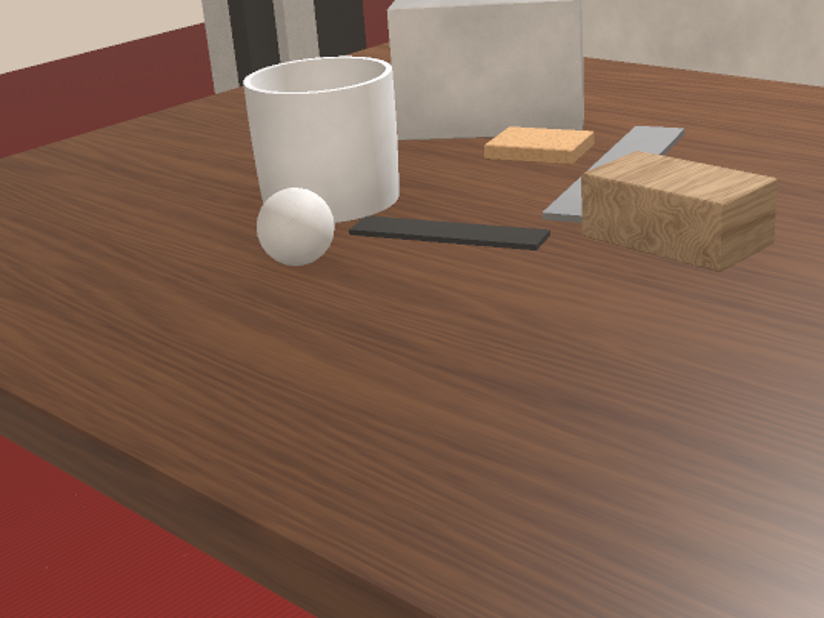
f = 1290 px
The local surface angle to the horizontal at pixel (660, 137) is 0 degrees.
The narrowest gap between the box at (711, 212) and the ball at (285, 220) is 14 cm.
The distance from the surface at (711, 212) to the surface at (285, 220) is 22 cm.
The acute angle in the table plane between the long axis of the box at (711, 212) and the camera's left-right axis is 47 degrees.
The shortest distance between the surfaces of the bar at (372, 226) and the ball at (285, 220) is 3 cm.
